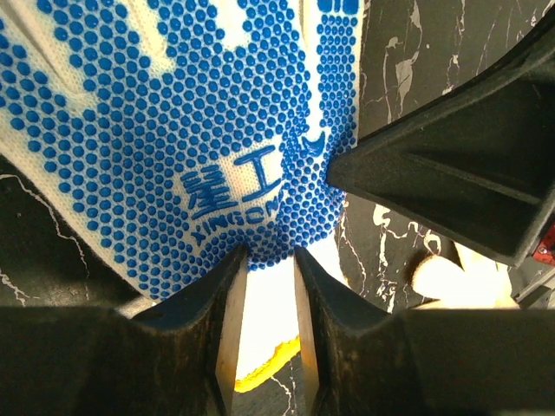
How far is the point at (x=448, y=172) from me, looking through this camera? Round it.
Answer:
about 5 inches
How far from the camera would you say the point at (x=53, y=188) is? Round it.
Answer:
about 4 inches
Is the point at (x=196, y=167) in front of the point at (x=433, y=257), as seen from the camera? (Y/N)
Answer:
Y
